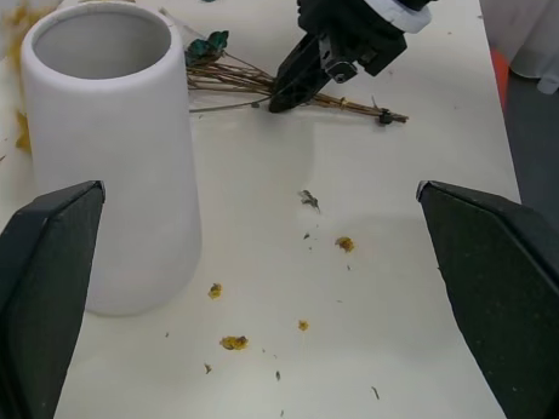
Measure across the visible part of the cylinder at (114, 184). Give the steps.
Actual size ≈ 14.4 cm
Edges: (97, 1), (127, 314)
Size in the image = √((127 - 97)² + (314 - 1)²) = 314 px
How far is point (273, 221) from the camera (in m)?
0.286
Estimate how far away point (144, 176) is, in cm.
18.2
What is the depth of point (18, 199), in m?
0.283
